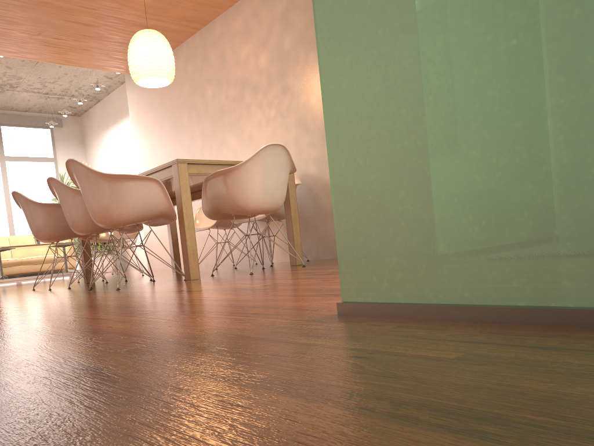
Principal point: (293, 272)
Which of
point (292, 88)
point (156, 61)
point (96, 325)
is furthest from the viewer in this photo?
point (292, 88)

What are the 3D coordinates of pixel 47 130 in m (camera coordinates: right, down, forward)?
(-5.12, -2.96, 10.66)

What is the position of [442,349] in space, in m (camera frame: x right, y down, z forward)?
(0.21, 0.11, 0.72)

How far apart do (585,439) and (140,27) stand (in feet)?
21.1

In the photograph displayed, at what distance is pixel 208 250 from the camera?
21.2 feet

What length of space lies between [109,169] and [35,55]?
4.07 metres

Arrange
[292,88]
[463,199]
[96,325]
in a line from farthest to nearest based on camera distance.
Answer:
1. [292,88]
2. [96,325]
3. [463,199]

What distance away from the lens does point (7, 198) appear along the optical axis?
10.1 meters

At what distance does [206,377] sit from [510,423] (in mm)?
408

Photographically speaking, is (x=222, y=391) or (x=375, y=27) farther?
(x=375, y=27)

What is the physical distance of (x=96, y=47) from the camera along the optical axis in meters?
6.24

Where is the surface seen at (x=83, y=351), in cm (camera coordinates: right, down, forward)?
(-42, 16, 102)

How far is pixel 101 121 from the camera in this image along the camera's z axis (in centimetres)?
1026

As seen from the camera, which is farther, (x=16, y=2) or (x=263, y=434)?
(x=16, y=2)

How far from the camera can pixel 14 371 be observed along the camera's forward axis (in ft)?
2.92

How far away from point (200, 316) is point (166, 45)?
12.9 ft

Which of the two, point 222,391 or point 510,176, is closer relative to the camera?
point 222,391

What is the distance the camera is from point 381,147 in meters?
1.03

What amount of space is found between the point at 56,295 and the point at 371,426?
3216 millimetres

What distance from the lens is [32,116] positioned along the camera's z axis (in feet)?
34.4

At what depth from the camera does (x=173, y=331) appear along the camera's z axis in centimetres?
116

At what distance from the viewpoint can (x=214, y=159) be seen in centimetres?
612

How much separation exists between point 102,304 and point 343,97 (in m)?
1.50
